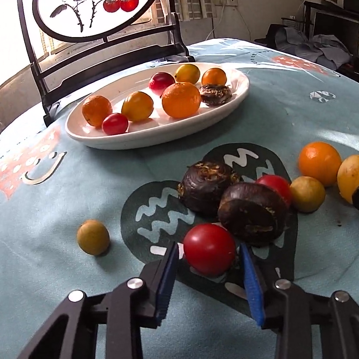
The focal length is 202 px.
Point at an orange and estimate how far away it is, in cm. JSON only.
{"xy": [319, 163], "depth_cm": 13.7}
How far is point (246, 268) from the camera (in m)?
0.10
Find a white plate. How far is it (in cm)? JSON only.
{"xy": [155, 142], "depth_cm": 17.6}
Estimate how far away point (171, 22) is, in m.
0.35
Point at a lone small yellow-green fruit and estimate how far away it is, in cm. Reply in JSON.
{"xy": [93, 237], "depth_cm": 12.0}
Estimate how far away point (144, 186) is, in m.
0.17
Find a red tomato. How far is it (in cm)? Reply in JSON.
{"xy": [208, 246], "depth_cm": 10.4}
